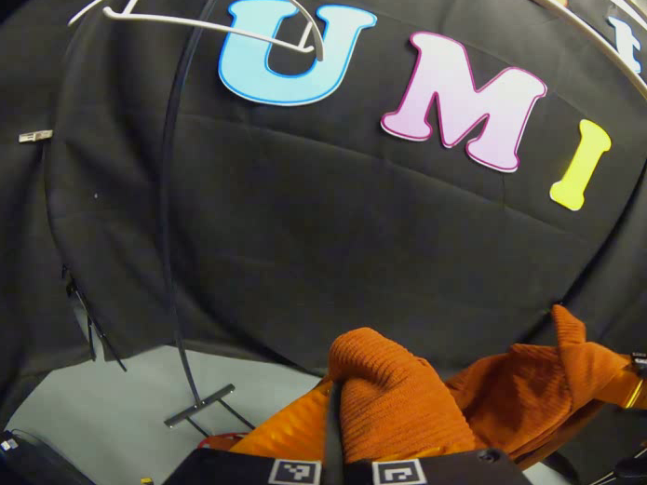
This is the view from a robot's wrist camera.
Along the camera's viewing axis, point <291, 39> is 50 cm out.
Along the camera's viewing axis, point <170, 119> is 38 cm out.
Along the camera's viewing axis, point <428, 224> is 67 cm out.
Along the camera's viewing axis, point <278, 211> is 69 cm out.
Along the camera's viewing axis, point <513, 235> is 66 cm out.
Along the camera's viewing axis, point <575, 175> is 54 cm out.
